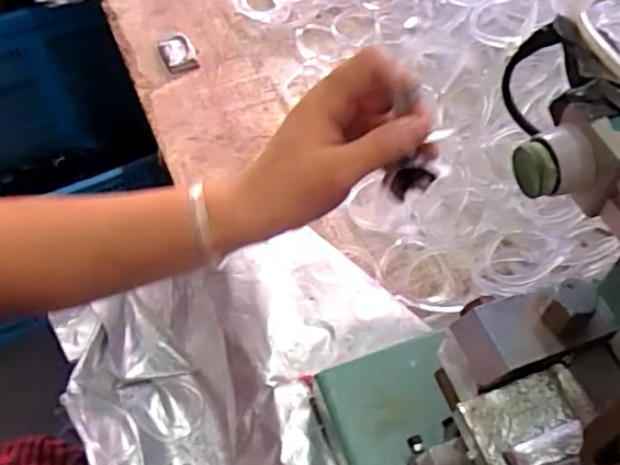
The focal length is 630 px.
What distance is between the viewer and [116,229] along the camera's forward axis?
407 millimetres

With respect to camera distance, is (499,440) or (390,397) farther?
(390,397)

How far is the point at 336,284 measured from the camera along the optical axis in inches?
18.75

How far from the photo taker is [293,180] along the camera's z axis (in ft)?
1.206

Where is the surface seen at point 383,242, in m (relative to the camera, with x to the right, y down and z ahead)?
(0.061, 0.009, 0.523)

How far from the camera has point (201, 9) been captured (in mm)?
690

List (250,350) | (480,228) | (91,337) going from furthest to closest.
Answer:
(91,337), (480,228), (250,350)

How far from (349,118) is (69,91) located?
1.189 metres

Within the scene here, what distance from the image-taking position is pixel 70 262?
409mm

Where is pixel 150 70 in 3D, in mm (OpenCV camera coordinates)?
(-158, -161, 636)

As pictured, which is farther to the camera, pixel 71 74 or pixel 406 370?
pixel 71 74

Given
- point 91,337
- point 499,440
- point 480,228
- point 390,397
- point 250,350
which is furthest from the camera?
point 91,337

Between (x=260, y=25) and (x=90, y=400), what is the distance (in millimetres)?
402

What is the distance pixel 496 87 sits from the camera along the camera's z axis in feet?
1.751

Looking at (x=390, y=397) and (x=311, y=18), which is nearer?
(x=390, y=397)

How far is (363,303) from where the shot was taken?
0.472 m

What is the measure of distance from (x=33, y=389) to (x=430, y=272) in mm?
934

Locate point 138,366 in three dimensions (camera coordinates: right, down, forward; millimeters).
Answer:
(-145, 114, 546)

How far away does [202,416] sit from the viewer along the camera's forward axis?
0.545 metres

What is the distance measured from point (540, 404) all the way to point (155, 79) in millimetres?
497

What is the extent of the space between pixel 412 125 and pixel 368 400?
175 millimetres

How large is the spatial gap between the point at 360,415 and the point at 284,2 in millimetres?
460

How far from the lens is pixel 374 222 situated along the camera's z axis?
532 millimetres
